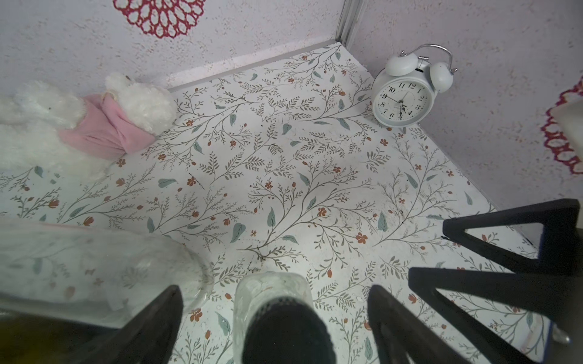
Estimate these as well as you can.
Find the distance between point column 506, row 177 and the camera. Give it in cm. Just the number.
39.4
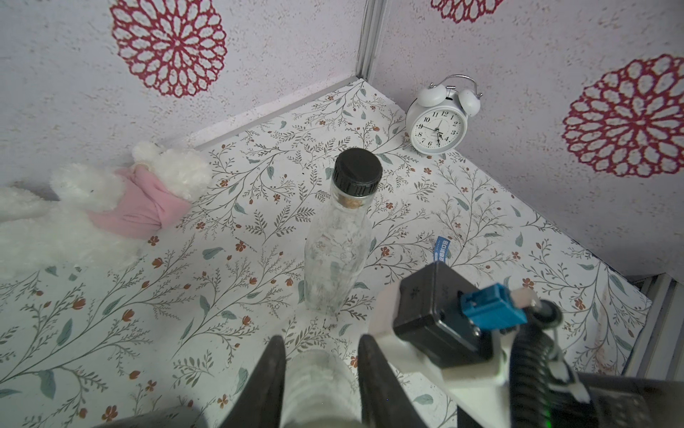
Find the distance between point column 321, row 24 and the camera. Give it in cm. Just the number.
54.1
